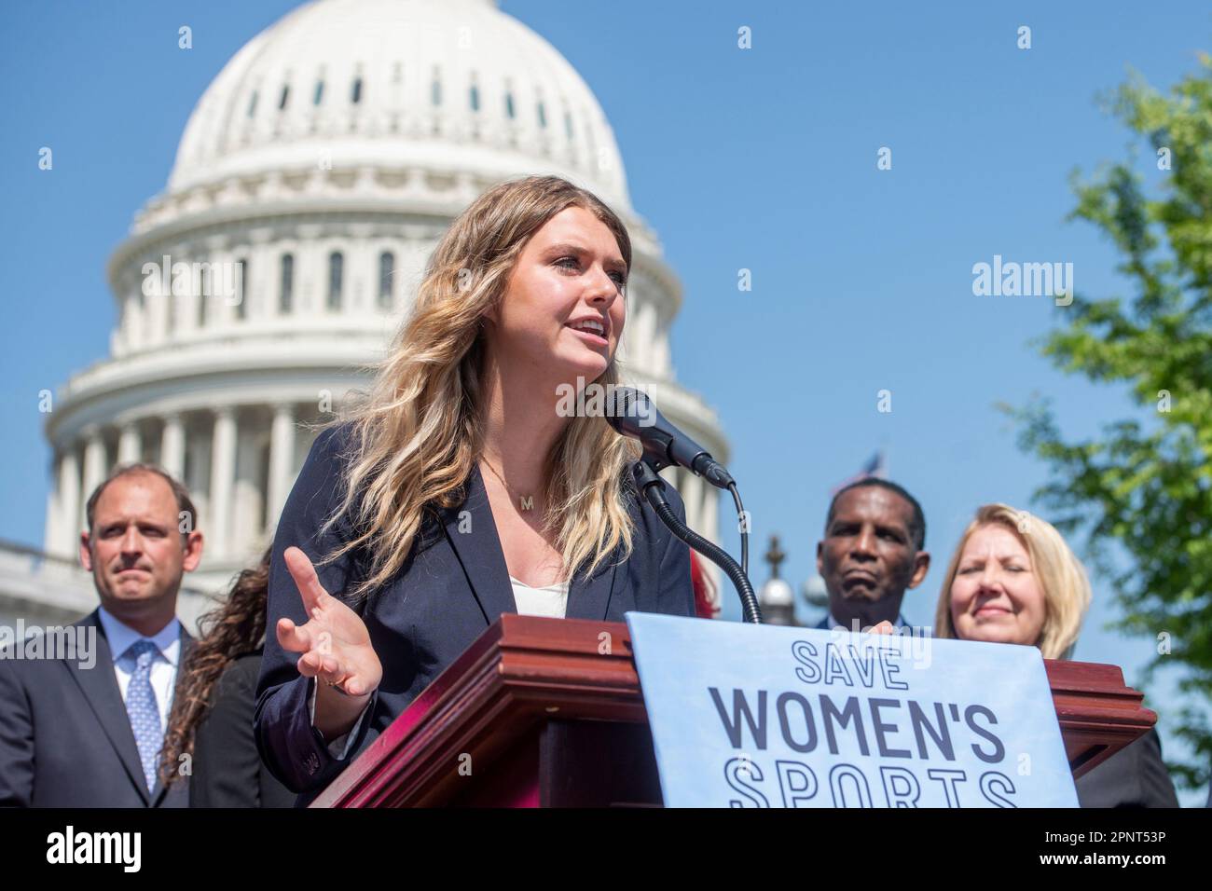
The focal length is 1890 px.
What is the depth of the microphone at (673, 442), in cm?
394.7
